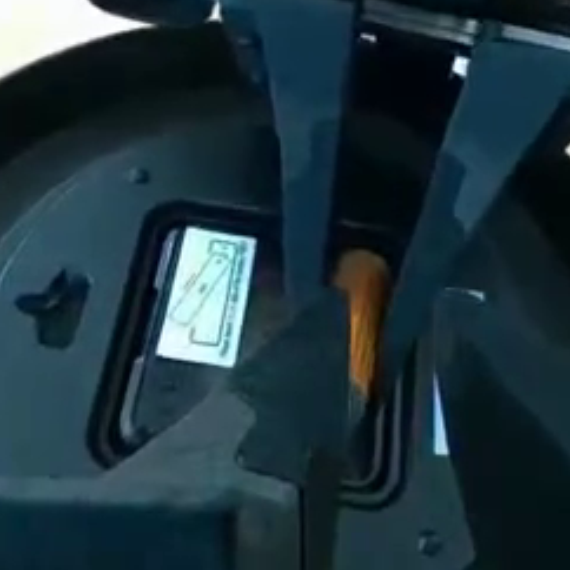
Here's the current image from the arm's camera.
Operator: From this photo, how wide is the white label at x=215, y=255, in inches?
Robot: 0.7 in or so.
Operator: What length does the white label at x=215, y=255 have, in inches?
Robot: Roughly 1.2 in.
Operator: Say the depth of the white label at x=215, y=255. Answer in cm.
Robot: Around 17.9 cm.
